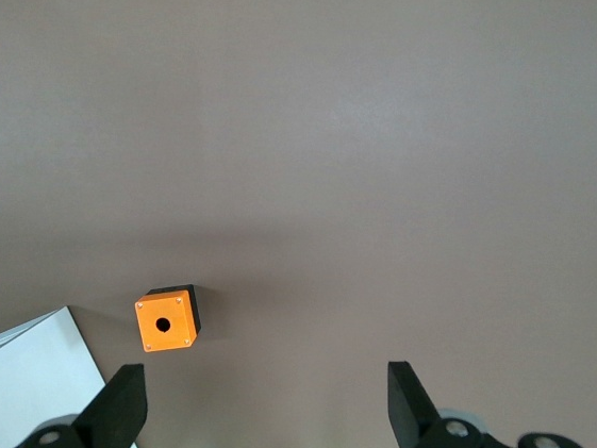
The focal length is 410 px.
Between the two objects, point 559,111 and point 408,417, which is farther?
point 559,111

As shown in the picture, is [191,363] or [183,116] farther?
[191,363]

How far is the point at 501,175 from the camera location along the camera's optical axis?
2.029 ft

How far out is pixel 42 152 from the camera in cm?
62.4

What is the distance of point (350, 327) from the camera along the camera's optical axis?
0.659 meters

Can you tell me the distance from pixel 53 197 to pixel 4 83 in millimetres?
183

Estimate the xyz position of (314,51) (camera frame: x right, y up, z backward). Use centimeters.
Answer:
(2.3, 25.2, -59.6)

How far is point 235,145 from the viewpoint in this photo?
61.9cm

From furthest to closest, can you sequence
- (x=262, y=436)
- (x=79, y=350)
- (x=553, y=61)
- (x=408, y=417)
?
(x=262, y=436)
(x=79, y=350)
(x=553, y=61)
(x=408, y=417)

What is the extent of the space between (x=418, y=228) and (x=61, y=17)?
0.619m

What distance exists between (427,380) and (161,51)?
0.658 m

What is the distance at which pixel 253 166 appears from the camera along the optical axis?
623mm

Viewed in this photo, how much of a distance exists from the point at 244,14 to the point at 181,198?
28.7cm

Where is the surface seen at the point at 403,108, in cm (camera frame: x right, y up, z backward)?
(15.5, 17.1, -60.6)

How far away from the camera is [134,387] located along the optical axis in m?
0.139

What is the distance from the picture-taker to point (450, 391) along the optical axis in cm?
67.3

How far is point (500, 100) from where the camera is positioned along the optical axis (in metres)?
0.602

